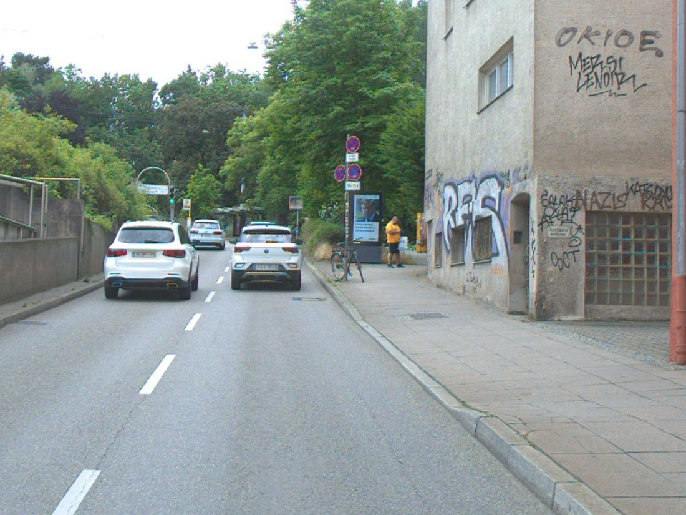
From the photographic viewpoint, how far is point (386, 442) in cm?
746

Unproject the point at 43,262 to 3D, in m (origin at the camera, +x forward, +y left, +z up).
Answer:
(20.01, 6.03, -0.10)

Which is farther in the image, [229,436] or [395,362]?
[395,362]

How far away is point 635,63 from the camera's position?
16575 mm

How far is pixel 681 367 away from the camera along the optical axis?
10314 millimetres

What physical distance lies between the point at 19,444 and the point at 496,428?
3452mm

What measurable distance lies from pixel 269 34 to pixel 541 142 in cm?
3270

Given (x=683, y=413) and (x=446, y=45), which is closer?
(x=683, y=413)

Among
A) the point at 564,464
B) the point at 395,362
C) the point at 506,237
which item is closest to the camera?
the point at 564,464

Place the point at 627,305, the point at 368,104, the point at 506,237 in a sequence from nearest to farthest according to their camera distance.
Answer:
the point at 627,305, the point at 506,237, the point at 368,104

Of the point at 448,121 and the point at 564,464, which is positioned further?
the point at 448,121

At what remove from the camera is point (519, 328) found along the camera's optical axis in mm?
14702

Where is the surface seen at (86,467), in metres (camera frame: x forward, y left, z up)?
(6.60, 1.70, -1.32)

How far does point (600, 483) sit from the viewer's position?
228 inches

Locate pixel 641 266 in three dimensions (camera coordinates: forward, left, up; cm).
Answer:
(1624, -471, -13)

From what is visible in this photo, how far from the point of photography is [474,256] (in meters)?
20.5

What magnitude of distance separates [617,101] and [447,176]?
7.44m

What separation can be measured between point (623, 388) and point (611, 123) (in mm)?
8050

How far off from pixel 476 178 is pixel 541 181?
15.3 ft

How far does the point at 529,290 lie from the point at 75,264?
11341 millimetres

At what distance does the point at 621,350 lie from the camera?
39.0 feet

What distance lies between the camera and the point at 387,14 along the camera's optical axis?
3935cm

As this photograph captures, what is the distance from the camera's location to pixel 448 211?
76.6 ft
